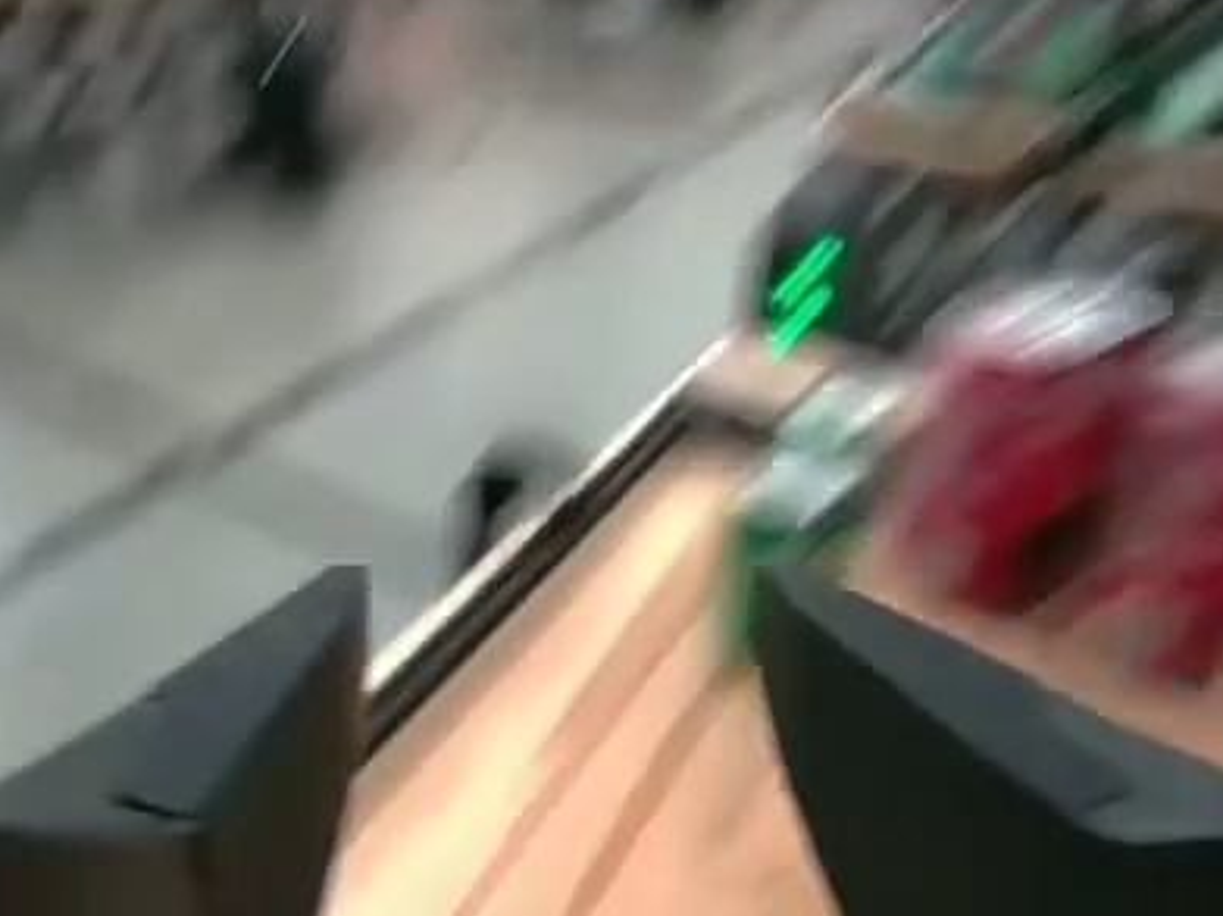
length (the red can @ (1040, 351)) (centimeters): 12.5
depth to the red can @ (1040, 351) (centimeters): 33.9
